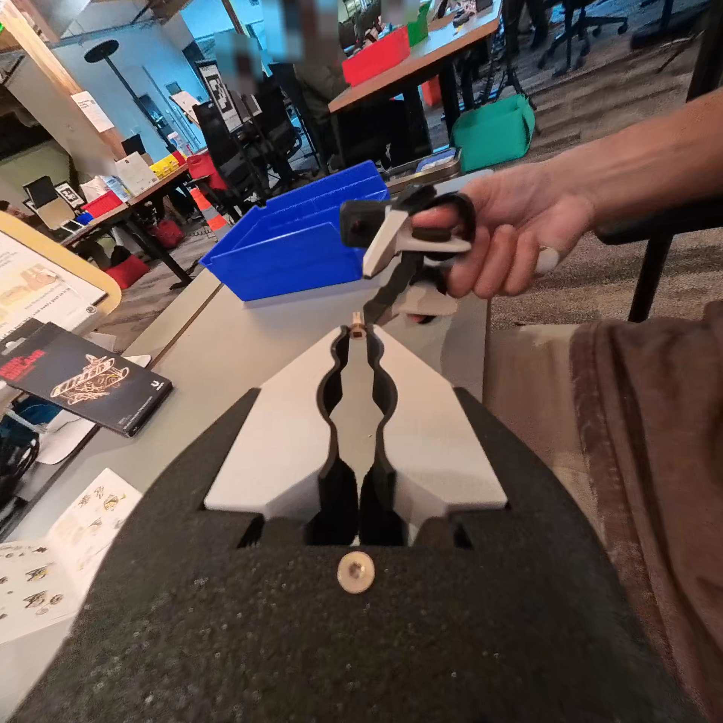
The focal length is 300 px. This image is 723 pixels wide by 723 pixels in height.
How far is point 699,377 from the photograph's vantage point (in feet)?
0.72

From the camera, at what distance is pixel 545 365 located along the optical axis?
30.5 cm

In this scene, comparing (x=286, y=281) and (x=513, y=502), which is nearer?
(x=513, y=502)

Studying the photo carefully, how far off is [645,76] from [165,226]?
16.973 feet

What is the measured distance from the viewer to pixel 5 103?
4.99m

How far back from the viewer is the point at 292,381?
9.9 cm

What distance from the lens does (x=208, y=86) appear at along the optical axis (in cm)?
153.0

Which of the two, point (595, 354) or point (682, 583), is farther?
point (595, 354)

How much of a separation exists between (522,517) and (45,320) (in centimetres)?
65.5

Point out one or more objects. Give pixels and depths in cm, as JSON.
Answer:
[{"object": "bare forearm", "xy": [641, 164], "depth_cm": 22.4}, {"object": "silver countersunk screw", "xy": [355, 573], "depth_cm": 5.2}]

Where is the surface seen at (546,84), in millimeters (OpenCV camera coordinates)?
(1623, -2433, 2665)

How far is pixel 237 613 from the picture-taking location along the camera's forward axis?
0.04m

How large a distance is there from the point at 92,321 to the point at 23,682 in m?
0.43

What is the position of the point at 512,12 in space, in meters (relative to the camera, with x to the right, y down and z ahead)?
(1.218, -2.820, 2.449)

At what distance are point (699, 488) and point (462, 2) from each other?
2420 millimetres

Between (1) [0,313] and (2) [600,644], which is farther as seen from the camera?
(1) [0,313]

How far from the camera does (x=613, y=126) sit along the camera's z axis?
1.76 m

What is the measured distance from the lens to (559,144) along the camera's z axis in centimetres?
188.0
